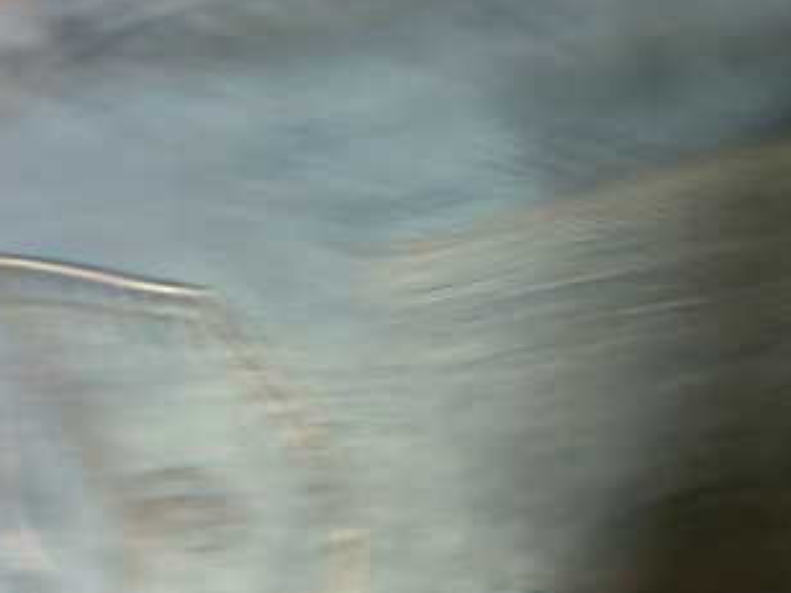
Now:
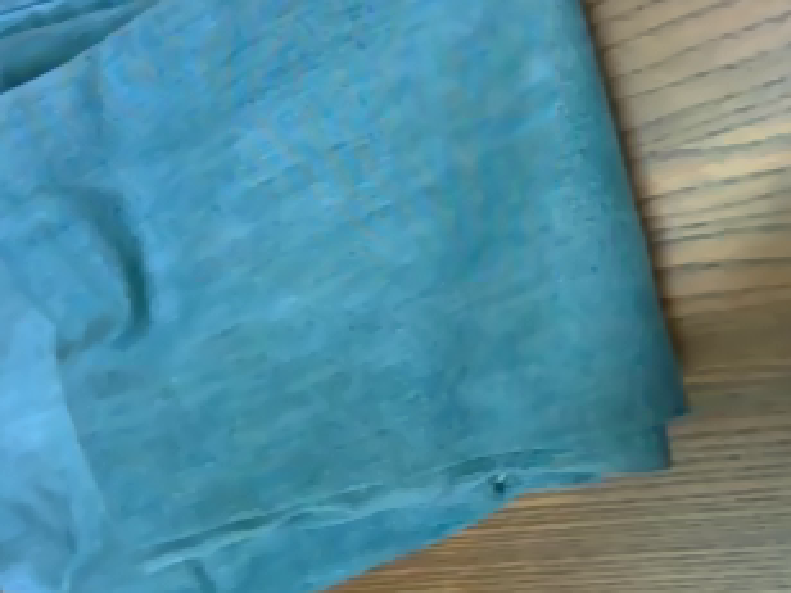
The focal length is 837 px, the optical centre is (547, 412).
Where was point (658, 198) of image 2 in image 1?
out of view
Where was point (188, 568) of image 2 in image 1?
out of view
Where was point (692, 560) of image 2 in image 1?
out of view
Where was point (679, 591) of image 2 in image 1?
out of view
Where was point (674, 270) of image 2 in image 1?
out of view
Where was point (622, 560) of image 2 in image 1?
out of view
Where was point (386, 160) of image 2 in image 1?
out of view
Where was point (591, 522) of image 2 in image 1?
out of view
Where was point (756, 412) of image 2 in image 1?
out of view
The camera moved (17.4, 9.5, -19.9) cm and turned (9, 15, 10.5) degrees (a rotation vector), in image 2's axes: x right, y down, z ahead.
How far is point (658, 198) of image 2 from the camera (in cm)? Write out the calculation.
In image 1: out of view, so can't triangulate
Estimated depth ≈ 26.2 cm
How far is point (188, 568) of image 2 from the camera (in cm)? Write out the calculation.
In image 1: out of view, so can't triangulate
Estimated depth ≈ 34.3 cm
